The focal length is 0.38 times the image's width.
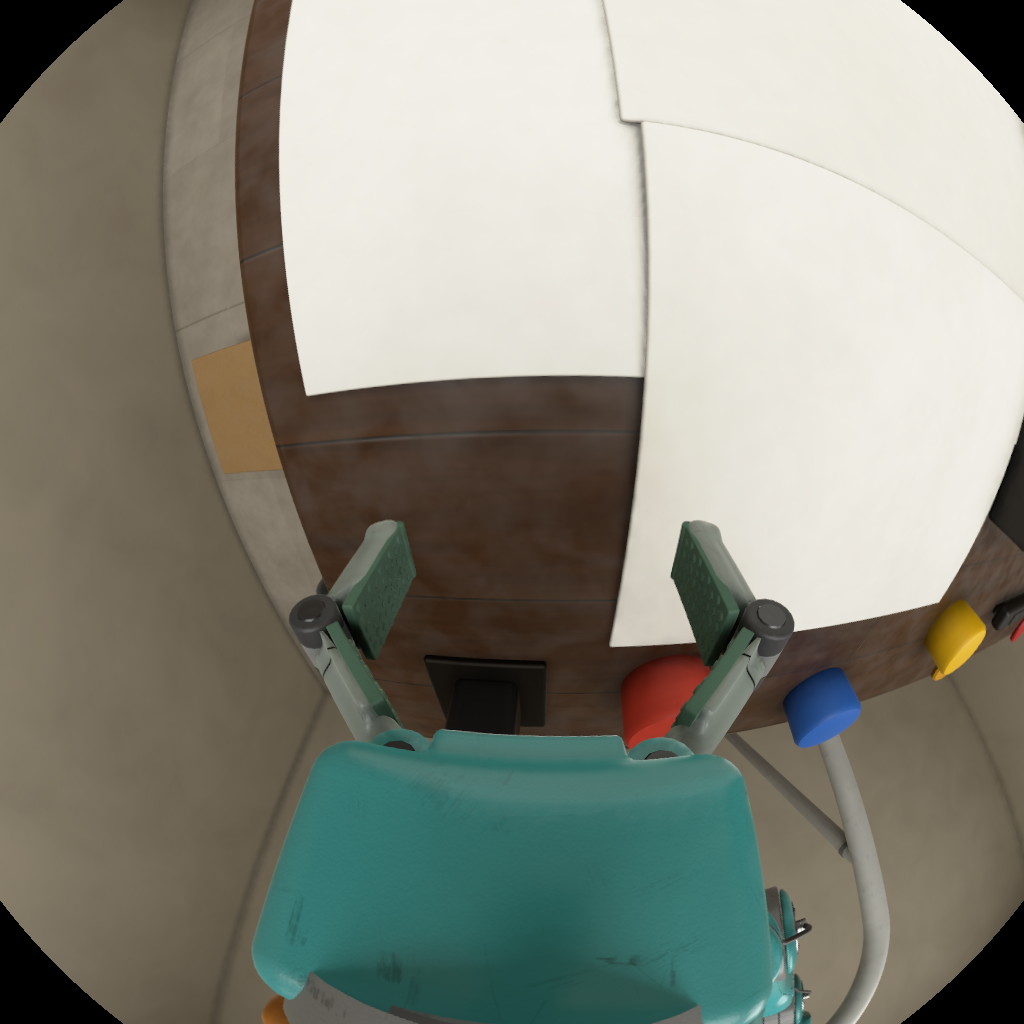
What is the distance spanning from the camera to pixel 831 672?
33.6cm

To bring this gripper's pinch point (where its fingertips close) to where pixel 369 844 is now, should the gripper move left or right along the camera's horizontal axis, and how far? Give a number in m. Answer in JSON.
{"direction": "left", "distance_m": 0.030}

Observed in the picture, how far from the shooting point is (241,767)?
1109 millimetres

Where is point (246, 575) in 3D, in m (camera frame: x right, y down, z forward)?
(-1.127, 0.270, 1.364)

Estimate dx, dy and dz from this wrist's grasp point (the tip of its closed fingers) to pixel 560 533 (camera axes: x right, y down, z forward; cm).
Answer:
(2.3, 0.2, 13.2)

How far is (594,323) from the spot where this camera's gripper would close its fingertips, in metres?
0.130

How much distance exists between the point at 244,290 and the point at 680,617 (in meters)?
0.415

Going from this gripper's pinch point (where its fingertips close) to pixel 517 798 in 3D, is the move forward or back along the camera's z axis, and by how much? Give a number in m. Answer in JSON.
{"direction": "back", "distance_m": 0.092}

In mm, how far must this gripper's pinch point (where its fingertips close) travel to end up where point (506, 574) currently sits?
160

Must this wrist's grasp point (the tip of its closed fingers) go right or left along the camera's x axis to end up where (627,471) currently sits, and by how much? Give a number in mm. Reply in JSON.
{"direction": "right", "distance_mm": 63}

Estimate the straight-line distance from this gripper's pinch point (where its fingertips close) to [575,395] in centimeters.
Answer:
11.7

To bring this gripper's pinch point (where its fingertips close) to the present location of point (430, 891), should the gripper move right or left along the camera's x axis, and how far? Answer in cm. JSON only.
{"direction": "left", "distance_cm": 2.1}

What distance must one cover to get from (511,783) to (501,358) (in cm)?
20.0

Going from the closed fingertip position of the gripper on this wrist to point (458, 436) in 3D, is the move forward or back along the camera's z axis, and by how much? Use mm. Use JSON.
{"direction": "forward", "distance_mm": 101}

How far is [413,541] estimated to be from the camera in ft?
0.926

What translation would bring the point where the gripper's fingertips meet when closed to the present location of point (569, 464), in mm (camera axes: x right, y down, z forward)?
(25, -43, 104)

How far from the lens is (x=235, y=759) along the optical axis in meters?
1.090

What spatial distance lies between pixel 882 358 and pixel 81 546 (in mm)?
1528

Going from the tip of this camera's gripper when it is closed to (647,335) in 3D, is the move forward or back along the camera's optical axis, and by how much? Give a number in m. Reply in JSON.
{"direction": "forward", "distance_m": 0.049}

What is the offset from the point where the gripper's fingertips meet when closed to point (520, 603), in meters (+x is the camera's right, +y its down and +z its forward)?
(-0.004, 0.061, 0.171)
